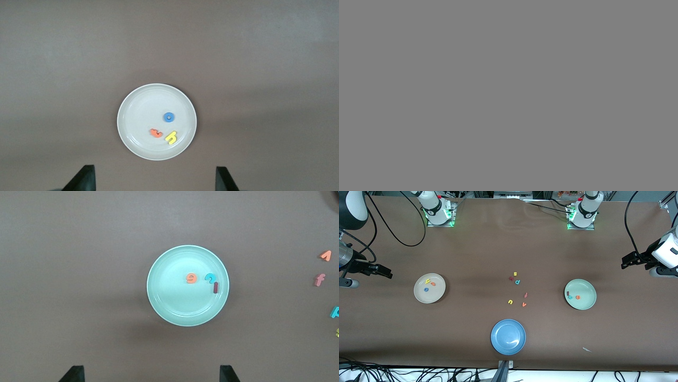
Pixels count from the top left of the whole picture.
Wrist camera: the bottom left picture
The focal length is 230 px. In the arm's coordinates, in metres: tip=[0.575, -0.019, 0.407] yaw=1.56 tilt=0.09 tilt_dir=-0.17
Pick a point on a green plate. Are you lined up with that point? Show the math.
Green plate: pixel (171, 301)
Going straight down, the gripper lands at: (165, 279)
Gap right in the picture ~ 0.015 m
Gap up in the picture ~ -0.055 m
Picture right, in the arm's axes = (cos(yaw), sin(yaw)) = (cos(1.56), sin(1.56)) = (0.011, 1.000)
Picture up, in the arm's axes = (-sin(yaw), cos(yaw)) = (-1.000, 0.011)
Move = gap right * picture right + gap up * picture up = 0.015 * (0.011, 1.000) + (-0.055) * (-1.000, 0.011) = (0.055, 0.014) m
New position = tip + move = (0.575, -0.019) + (0.055, 0.014) = (0.630, -0.005) m
Length of the move = sqrt(0.055**2 + 0.014**2) = 0.057 m
Lined up (within 0.02 m)? 0.057 >= 0.02, so no
